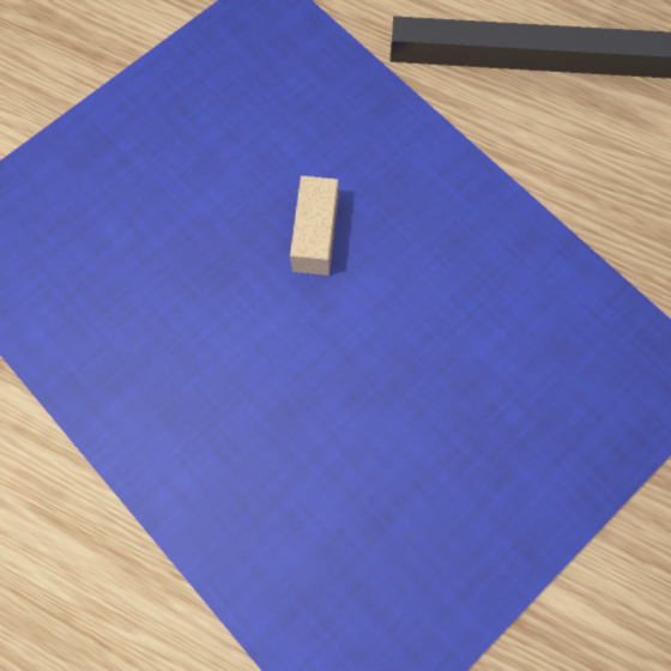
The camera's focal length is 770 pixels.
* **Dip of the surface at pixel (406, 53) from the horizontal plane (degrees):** 90
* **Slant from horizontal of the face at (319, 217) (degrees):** 0
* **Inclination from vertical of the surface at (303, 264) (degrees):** 0
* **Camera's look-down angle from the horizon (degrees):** 72
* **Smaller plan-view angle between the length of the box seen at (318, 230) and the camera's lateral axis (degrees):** 84
